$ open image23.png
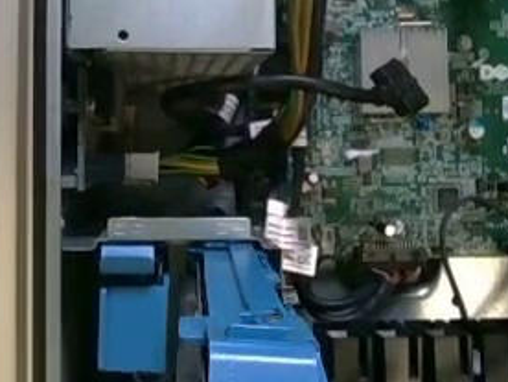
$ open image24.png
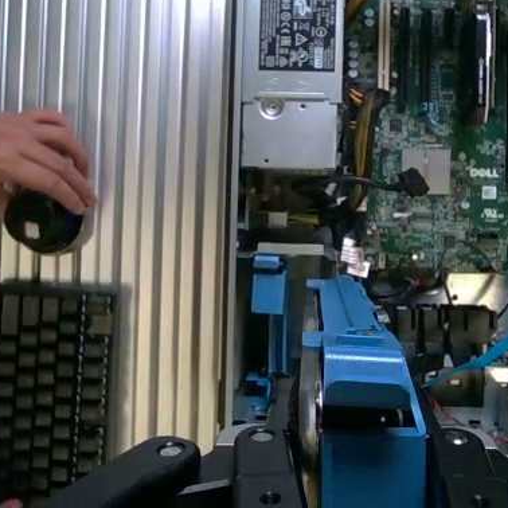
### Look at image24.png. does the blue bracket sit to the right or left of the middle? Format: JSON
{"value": "right"}

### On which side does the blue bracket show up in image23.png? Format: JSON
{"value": "left"}

